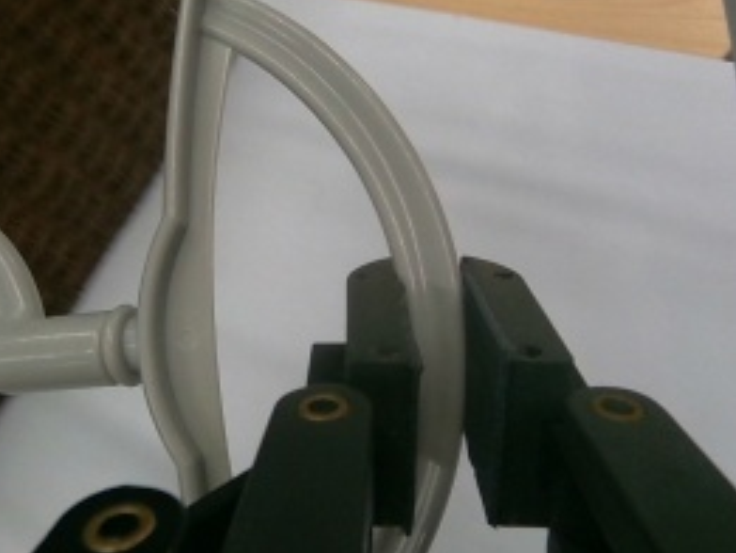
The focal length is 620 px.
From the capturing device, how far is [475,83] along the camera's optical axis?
0.946 feet

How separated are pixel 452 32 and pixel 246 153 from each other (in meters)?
0.119

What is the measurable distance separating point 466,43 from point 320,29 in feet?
0.269

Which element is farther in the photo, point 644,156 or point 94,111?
point 94,111

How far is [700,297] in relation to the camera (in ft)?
0.733

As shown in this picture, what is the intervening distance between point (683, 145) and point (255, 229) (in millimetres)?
189

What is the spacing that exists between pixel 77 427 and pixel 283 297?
0.109 m

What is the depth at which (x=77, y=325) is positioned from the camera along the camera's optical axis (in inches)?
3.52

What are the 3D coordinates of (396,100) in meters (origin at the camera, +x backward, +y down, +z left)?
(-0.297, -0.085, -0.014)

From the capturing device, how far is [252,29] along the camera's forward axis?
94 mm

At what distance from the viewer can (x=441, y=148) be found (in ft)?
0.916

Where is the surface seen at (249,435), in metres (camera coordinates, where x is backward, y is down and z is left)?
(-0.249, 0.065, 0.048)

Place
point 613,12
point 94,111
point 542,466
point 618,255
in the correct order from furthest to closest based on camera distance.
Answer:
point 613,12 > point 94,111 > point 618,255 > point 542,466

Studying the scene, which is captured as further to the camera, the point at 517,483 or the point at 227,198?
the point at 227,198

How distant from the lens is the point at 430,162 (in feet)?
0.910

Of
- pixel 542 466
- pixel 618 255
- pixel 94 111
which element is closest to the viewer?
pixel 542 466

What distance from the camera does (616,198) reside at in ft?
0.811

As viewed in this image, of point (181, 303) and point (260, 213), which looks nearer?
point (181, 303)

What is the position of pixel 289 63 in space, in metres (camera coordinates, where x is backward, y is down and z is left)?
(-0.094, -0.033, 0.012)

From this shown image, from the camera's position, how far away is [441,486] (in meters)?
0.093

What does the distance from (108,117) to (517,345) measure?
26.4 centimetres

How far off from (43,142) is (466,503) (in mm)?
226

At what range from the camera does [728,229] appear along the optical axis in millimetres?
231
